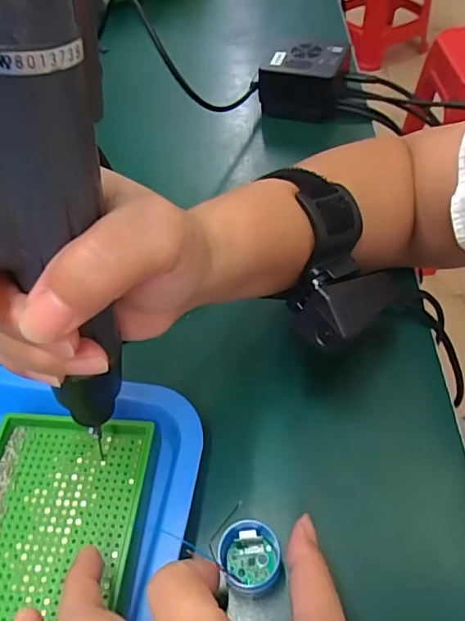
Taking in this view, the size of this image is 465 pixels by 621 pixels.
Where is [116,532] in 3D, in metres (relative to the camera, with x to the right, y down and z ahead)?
(-0.059, 0.114, 0.254)

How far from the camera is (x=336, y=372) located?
0.324 m

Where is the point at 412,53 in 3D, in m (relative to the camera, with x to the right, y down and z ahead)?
(0.866, -1.237, 2.385)

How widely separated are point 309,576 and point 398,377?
0.151 metres

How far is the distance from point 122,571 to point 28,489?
0.071 metres

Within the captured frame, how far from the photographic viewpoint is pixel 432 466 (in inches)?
11.48

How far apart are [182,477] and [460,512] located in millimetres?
156

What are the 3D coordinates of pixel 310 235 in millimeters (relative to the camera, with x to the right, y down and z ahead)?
(41, -39, 257)

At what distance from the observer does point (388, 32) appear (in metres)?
2.306

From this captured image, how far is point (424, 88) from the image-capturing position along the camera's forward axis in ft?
4.245

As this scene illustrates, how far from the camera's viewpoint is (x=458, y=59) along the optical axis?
1.205 meters

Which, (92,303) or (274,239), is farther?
(274,239)

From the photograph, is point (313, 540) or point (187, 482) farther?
point (187, 482)

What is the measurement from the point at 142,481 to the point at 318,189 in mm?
184

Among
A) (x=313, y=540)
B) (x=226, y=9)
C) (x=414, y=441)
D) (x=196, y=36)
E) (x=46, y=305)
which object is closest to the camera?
(x=46, y=305)

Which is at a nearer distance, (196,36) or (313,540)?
(313,540)

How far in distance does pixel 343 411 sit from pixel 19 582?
0.200 m

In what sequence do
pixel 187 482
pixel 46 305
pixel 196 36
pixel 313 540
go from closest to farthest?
pixel 46 305, pixel 313 540, pixel 187 482, pixel 196 36

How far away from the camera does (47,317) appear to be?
0.151 m

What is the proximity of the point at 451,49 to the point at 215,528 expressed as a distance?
1307mm

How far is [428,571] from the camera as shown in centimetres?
26.1

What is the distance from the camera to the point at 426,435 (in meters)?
0.303

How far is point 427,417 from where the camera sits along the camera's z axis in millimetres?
309
